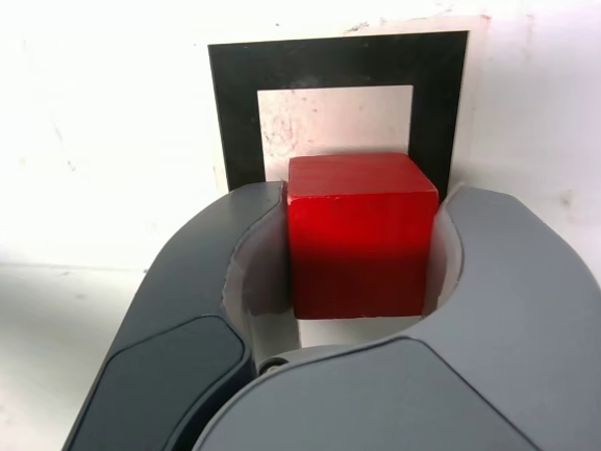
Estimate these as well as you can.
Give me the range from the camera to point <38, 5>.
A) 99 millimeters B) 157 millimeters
B)
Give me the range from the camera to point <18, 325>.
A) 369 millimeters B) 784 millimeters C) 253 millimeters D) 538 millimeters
C)
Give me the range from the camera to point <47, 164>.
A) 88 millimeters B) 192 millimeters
B)
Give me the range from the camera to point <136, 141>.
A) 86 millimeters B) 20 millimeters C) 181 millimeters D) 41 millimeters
C)
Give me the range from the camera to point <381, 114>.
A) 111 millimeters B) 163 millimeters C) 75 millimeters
B)
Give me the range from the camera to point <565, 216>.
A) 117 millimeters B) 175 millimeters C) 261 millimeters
B)
